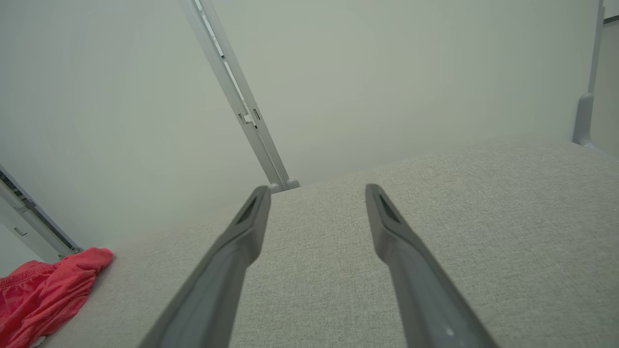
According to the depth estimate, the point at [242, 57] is 26.5 inches from the camera.
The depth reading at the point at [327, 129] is 29.6 inches.
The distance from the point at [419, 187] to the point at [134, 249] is 22.7 inches.
